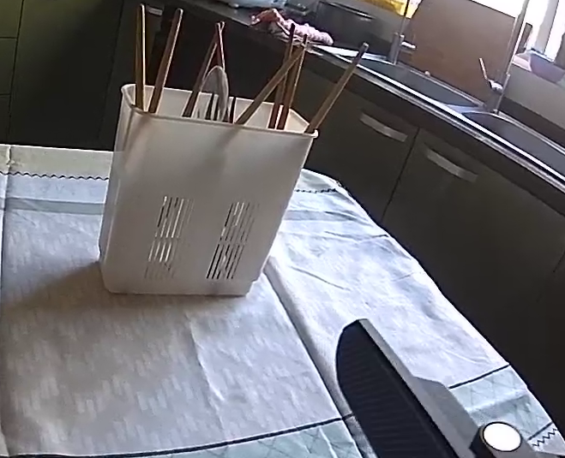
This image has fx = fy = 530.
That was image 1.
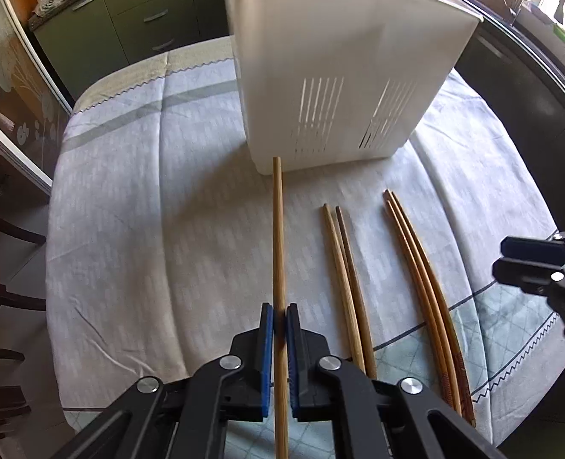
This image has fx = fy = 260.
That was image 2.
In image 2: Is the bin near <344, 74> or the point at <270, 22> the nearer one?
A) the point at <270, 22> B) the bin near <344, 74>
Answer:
A
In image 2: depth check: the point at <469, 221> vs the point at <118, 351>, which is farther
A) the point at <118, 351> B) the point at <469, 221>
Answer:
B
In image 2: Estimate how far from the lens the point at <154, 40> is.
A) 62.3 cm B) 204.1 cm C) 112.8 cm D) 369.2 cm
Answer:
C
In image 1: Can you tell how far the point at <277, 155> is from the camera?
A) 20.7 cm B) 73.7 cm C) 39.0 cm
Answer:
C
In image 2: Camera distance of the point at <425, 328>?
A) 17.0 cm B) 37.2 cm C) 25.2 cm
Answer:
A
